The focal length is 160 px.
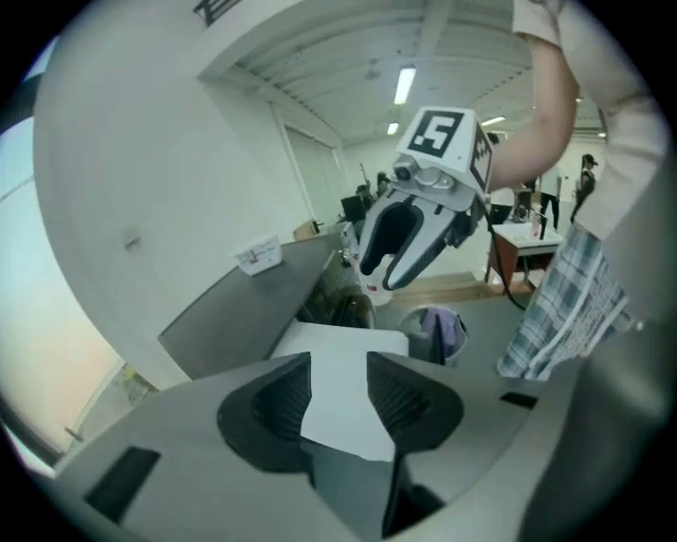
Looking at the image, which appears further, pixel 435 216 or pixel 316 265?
pixel 316 265

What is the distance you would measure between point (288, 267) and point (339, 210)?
4.222m

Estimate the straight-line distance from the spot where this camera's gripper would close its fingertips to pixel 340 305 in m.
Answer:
0.340

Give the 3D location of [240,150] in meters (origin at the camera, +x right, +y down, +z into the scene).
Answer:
(-0.885, -1.136, 1.123)

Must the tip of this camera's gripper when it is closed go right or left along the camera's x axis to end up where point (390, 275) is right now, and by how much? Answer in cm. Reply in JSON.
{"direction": "right", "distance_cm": 4.7}

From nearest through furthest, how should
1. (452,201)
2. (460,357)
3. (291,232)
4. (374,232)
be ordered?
(452,201) → (374,232) → (460,357) → (291,232)

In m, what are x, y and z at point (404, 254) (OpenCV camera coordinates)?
(0.069, -0.020, 0.155)

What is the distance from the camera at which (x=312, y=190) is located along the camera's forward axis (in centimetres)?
287.1

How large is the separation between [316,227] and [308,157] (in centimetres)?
182.9

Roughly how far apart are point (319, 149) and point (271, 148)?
8.528ft

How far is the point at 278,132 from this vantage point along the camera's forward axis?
5.580ft

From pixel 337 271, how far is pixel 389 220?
0.927ft

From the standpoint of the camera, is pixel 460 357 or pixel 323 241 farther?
pixel 460 357

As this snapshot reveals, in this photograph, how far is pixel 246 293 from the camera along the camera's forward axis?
0.405 metres

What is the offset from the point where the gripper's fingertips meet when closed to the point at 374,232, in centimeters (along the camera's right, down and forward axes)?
(3.8, -10.4, 7.8)

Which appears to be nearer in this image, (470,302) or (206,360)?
(206,360)

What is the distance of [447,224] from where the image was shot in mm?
131

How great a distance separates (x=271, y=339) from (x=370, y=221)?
0.236m

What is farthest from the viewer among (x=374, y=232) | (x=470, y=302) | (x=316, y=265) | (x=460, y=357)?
(x=470, y=302)

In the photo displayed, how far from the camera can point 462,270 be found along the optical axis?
1.812m

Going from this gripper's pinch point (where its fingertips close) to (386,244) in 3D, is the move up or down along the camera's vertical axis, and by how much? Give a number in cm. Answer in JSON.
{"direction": "up", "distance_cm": 9.2}

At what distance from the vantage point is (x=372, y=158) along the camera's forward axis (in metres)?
4.457

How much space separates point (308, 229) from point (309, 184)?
3.970ft

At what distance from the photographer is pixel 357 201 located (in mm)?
3233

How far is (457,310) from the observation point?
1125 millimetres

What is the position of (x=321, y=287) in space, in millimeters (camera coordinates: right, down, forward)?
(-37, 30, 365)

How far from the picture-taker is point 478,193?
11.8cm
